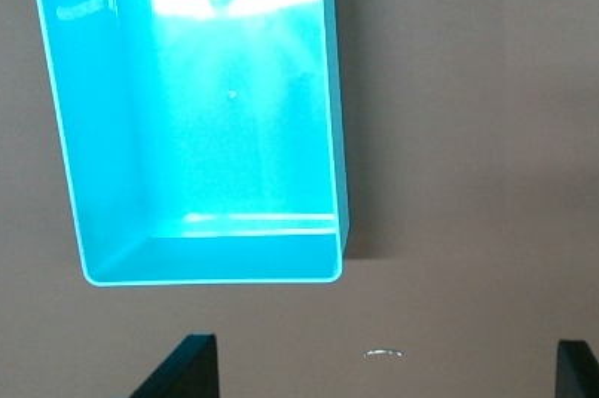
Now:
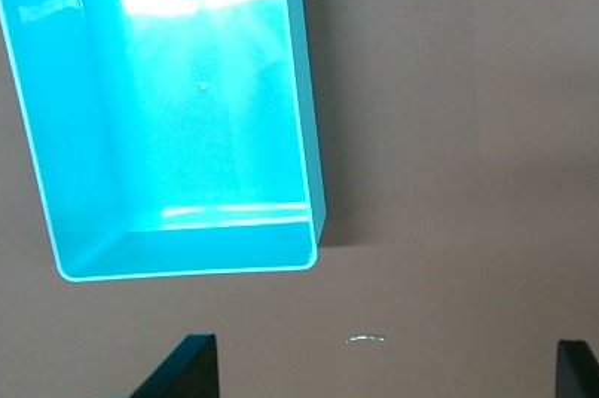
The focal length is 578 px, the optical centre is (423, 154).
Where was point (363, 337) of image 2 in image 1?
[381, 351]
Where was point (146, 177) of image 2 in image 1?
[172, 183]
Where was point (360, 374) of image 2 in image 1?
[376, 389]
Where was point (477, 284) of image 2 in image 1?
[498, 302]
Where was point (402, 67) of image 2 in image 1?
[431, 83]
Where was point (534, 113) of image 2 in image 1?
[561, 133]
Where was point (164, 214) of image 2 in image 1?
[187, 221]
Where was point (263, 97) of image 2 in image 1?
[292, 107]
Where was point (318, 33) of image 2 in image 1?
[350, 46]
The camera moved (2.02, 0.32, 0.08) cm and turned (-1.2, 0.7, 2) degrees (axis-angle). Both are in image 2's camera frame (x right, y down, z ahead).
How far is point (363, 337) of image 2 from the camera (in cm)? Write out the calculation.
Match in image 1: (381, 351)
Lens distortion: small
With the camera's turn undone = (381, 351) rotated by (1.2, -0.7, -2) degrees = (381, 339)
Parallax in x = 381 − 363 = 18 px
Pixels from centre = 381 − 423 = -42 px
Depth = (focal length × move right − pixels from centre × move ahead) / parallax = (578 × 2.02 − (-42) × 0.08) / 18 = (1167.56 − (-3.36)) / 18 = 1170.92 / 18 = 65.1 cm
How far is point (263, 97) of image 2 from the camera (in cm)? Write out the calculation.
Match in image 1: (292, 107)
Lens distortion: small
With the camera's turn undone = (292, 107) rotated by (1.2, -0.7, -2) degrees = (283, 99)
Parallax in x = 283 − 263 = 20 px
Pixels from centre = 283 − 423 = -140 px
Depth = (focal length × move right − pixels from centre × move ahead) / parallax = (578 × 2.02 − (-140) × 0.08) / 20 = (1167.56 − (-11.2)) / 20 = 1178.76 / 20 = 58.9 cm
